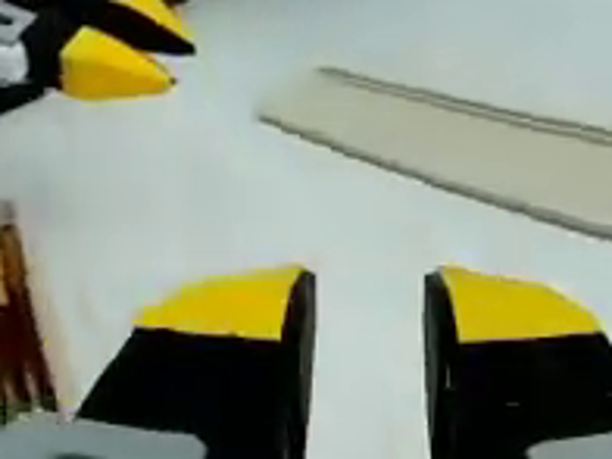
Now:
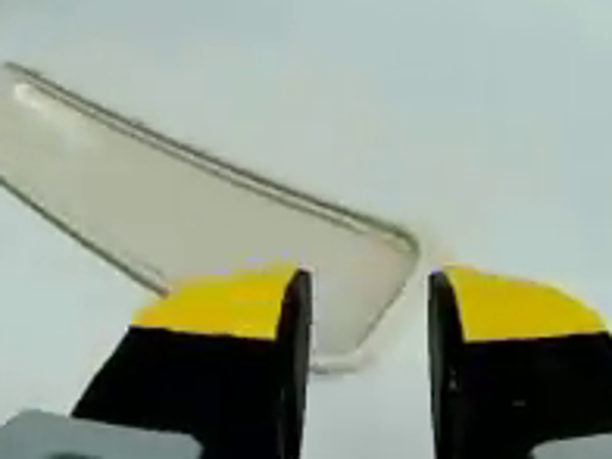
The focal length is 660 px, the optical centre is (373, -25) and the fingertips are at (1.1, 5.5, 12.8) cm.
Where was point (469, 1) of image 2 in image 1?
out of view
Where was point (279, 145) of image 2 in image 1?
[574, 103]
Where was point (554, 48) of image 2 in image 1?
out of view
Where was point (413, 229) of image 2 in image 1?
out of view
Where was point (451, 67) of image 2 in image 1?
out of view
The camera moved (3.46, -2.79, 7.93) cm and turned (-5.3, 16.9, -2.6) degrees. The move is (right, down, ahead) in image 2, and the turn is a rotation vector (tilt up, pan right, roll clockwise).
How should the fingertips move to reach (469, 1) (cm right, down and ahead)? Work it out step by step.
Same point in image 1: out of view, so can't triangulate
Depth by eye ≈ 32.2 cm
Right of the camera = (x - centre x) · depth / focal length = (469 - 373) · 32.2 / 660 = 4.7 cm
Down from the camera = (y - centre y) · depth / focal length = (1 - (-25)) · 32.2 / 660 = 1.3 cm
From the fingertips = (right, down, depth) - fingertips = (4.7, 1.3, 32.2) - (1.1, 5.5, 12.8) = (3.6, -4.2, 19.4) cm
If I closed now, would that point be between the fingertips? no
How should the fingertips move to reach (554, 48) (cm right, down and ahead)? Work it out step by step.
Same point in image 1: out of view, so can't triangulate
Depth by eye ≈ 27.7 cm
Right of the camera ≈ 7.8 cm
Down from the camera ≈ 3.2 cm
From the fingertips = (right, down, depth) - fingertips = (7.8, 3.2, 27.7) - (1.1, 5.5, 12.8) = (6.7, -2.3, 14.9) cm
If I closed now, would that point be between the fingertips? no
